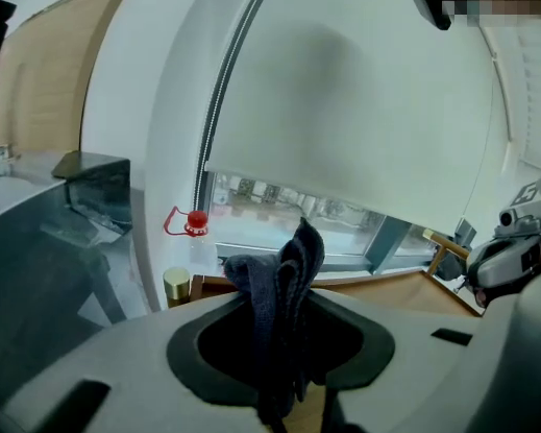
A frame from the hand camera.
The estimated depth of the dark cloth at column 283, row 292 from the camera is 91 mm.
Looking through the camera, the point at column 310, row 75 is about 289 mm away.
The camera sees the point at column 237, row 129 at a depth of 320 mm.
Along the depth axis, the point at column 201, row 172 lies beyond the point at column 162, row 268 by 151 mm.
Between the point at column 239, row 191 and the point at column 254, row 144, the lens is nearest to the point at column 254, row 144.
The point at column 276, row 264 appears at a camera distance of 97 mm.
